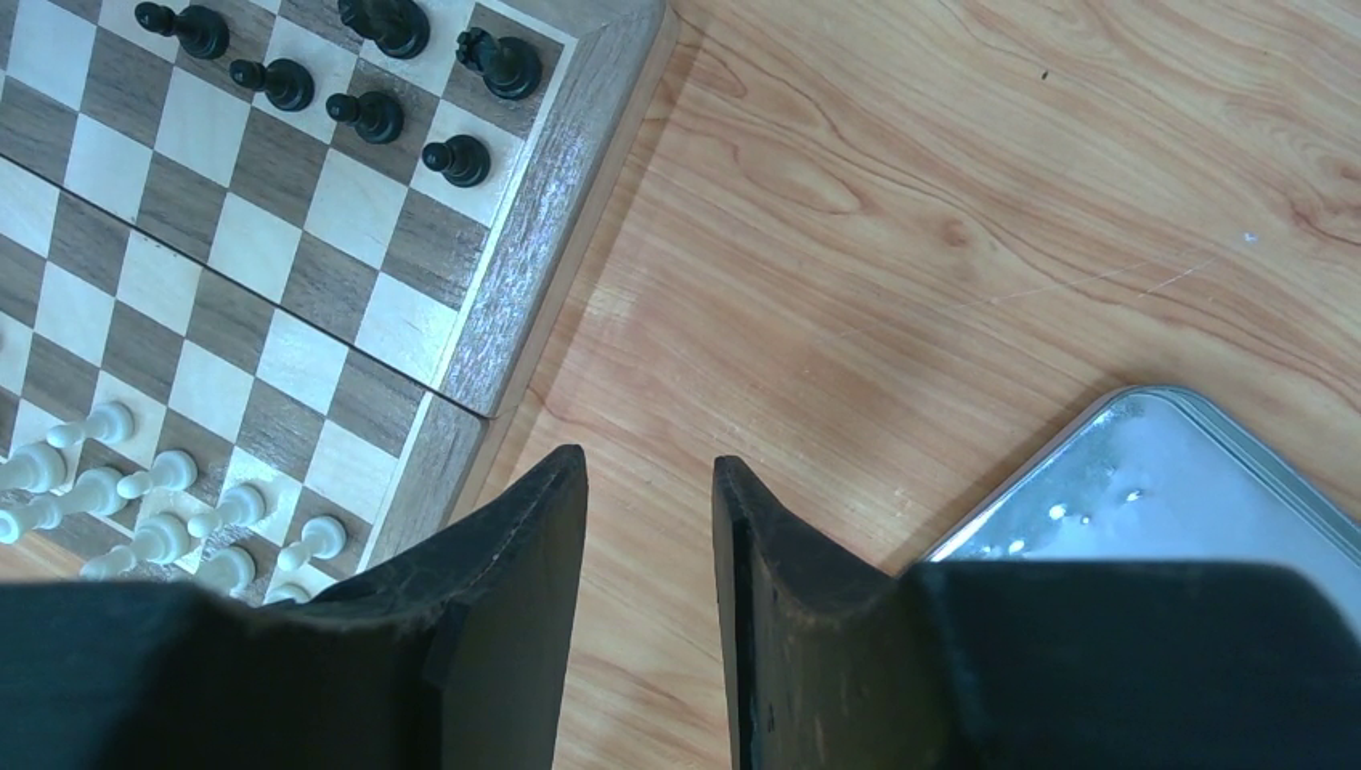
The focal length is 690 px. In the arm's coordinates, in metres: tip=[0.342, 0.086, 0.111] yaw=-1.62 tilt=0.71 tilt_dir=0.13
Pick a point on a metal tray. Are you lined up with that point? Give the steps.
Metal tray: pixel (1154, 485)
Where the gripper would land, going straight down: (702, 383)
Gap right in the picture ≈ 0.148 m
Gap up in the picture ≈ -0.029 m
Picture right, in the arm's axes = (cos(yaw), sin(yaw)) = (cos(-1.62), sin(-1.62)) = (-0.049, -0.999)
Picture up, in the arm's axes = (-sin(yaw), cos(yaw)) = (0.999, -0.049)
Move = gap right × picture right + gap up × picture up = 0.148 × (-0.049, -0.999) + (-0.029) × (0.999, -0.049) = (-0.036, -0.146) m
Target = tip + move = (0.342, 0.086) + (-0.036, -0.146) = (0.306, -0.060) m
Distance to move = √((-0.036)² + (-0.146)²) = 0.150 m
Lined up (within 0.02 m)? 0.150 ≥ 0.02, so no
